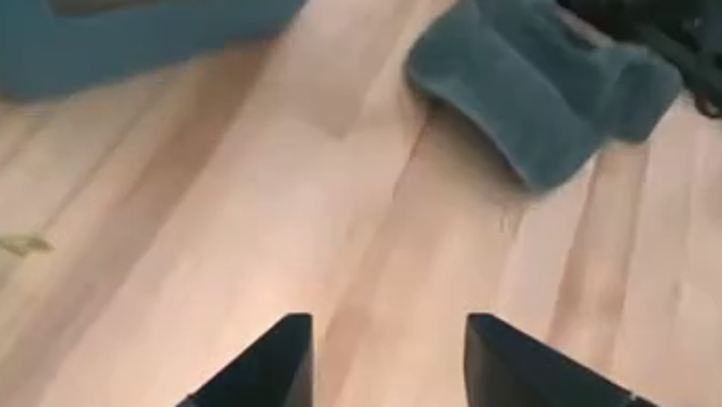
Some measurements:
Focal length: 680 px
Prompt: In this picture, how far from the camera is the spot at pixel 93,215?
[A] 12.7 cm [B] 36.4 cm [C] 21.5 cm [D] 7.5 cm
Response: [B]

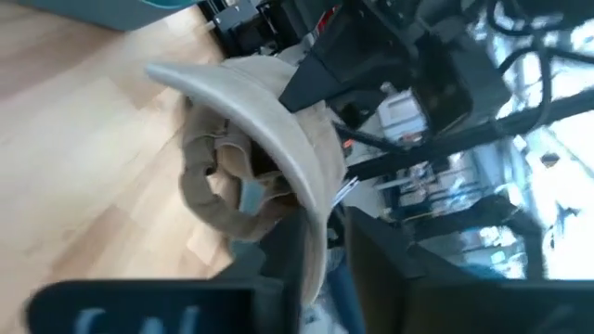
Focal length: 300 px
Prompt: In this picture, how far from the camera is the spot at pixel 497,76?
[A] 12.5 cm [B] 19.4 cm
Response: [B]

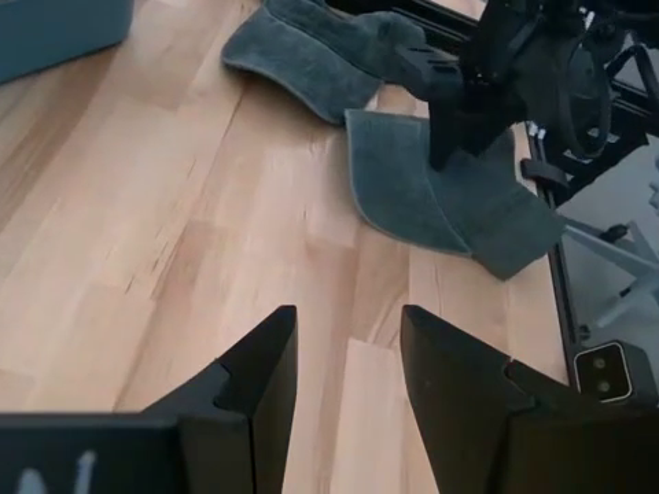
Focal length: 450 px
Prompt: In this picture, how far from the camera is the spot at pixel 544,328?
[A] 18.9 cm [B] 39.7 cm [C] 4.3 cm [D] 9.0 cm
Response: [B]

